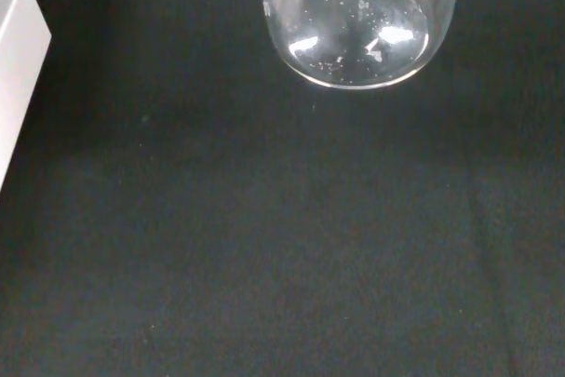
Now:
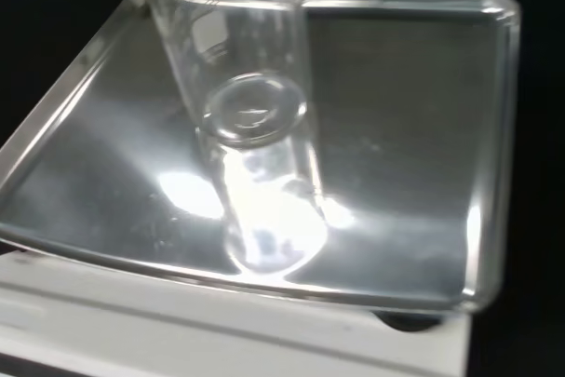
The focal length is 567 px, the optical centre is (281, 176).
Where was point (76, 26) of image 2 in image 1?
out of view
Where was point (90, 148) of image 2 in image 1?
out of view
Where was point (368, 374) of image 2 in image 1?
out of view
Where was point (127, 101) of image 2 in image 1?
out of view
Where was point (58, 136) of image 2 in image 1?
out of view
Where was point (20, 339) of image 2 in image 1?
out of view
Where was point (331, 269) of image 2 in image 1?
out of view
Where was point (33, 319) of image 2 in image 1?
out of view
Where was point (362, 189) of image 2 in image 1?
out of view
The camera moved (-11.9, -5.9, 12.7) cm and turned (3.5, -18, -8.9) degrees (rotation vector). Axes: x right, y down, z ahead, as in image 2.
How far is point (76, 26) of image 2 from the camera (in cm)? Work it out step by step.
Match in image 1: out of view, so can't triangulate
Depth ≈ 30.5 cm
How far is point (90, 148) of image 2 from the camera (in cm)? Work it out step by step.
Match in image 1: out of view, so can't triangulate
Depth ≈ 23.4 cm
